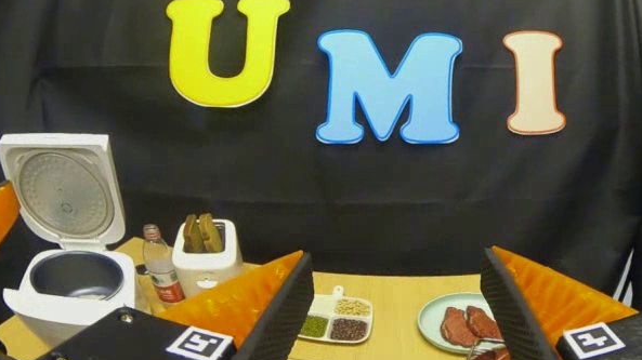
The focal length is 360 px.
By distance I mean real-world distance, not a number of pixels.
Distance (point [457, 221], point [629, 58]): 75.6 cm
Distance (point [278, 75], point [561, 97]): 73.6 cm
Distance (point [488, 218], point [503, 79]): 41.0 cm
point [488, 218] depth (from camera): 81.7 cm
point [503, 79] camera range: 73.7 cm
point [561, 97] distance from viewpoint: 72.9 cm
